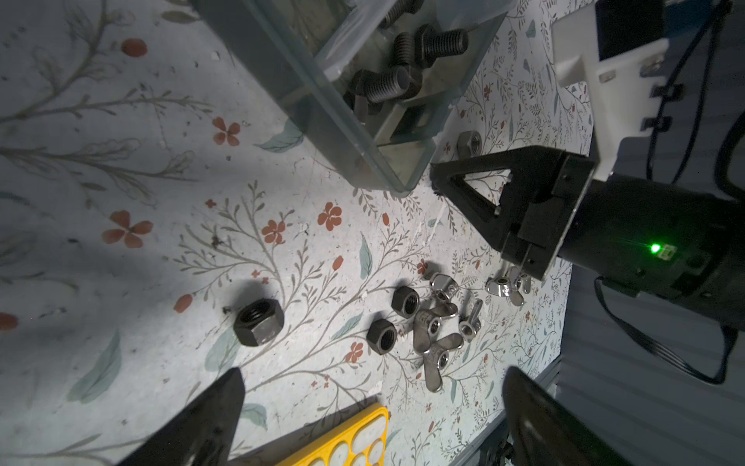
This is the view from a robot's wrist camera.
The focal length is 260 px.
Question: Seen through the back of a slide of this image, which side holds the black hex nut at (260, 321), left or right?
Answer: right

Question: From the camera's view, to sweep the black hex nut at (260, 321) away from the gripper, do you sweep to the right?
Answer: no

